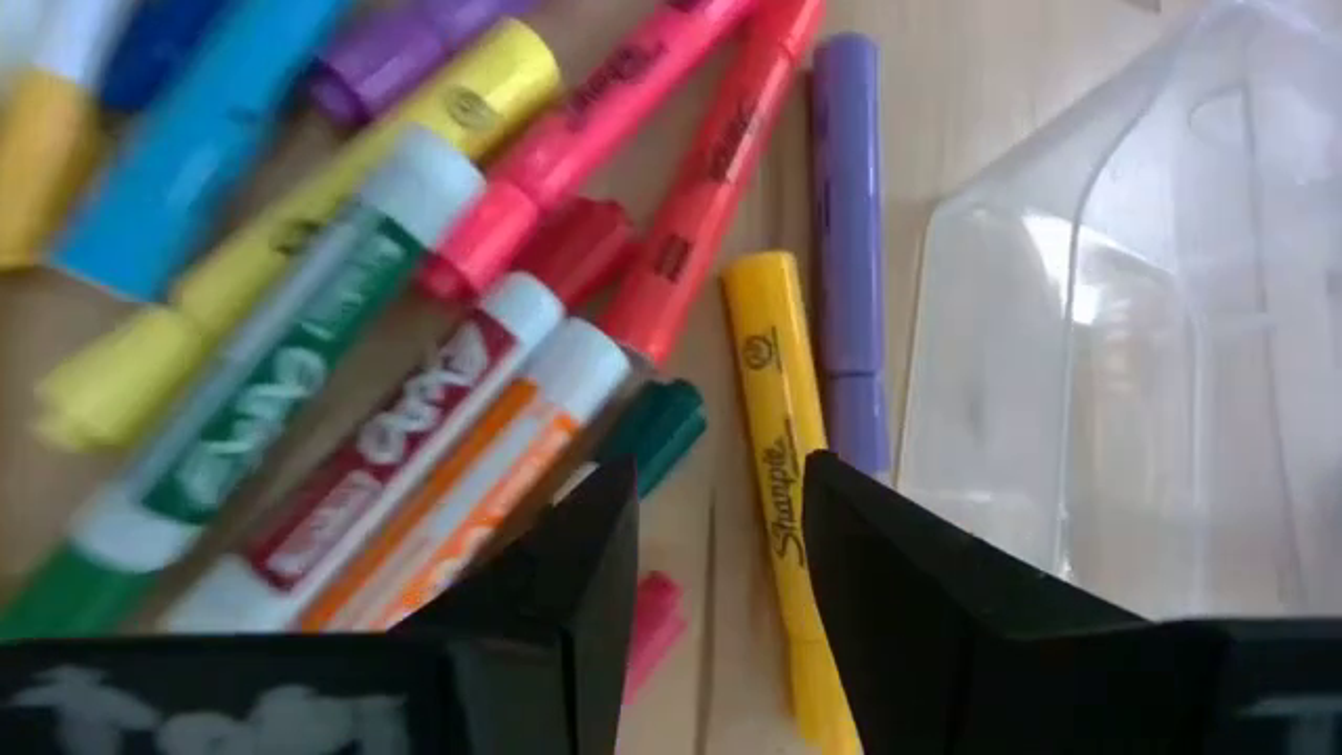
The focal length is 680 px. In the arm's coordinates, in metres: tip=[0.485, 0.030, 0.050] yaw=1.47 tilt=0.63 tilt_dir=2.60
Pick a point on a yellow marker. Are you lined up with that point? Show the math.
Yellow marker: at (776, 449)
Going straight down, the gripper lands at: (642, 493)
Error right in the image: about 0.031 m
Error up in the image: about 0.011 m
Image right, in the arm's axes = (cos(yaw), sin(yaw)) = (cos(1.47), sin(1.47)) = (0.101, 0.995)
Image up, in the arm's axes = (-sin(yaw), cos(yaw)) = (-0.995, 0.101)
Move = error right * image right + error up * image up = 0.031 * (0.101, 0.995) + 0.011 * (-0.995, 0.101) = (-0.008, 0.032) m
Target = tip + move = (0.485, 0.030) + (-0.008, 0.032) = (0.477, 0.062) m
Distance to move = sqrt((-0.008)^2 + 0.032^2) = 0.033 m
Lined up (within 0.02 m)? 0.033 >= 0.02, so no
